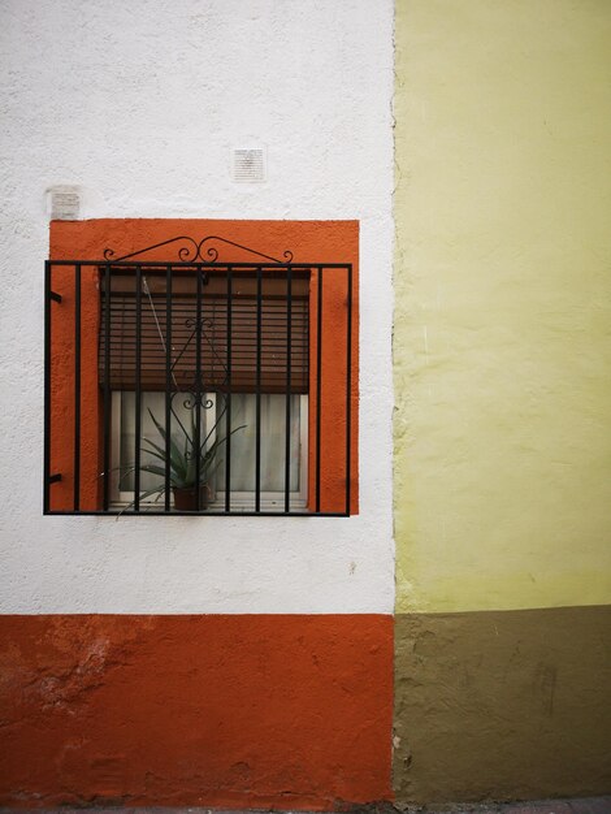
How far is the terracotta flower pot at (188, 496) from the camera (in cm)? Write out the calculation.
Edge pixels: (172, 497), (209, 497)
True size ≈ 19.3 cm
Size in pixels = 209 − 172 = 37 px
Focal length ≈ 580 px
Distance = focal length × true size / size in pixels = 580 × 19.3 / 37 = 302.5 cm
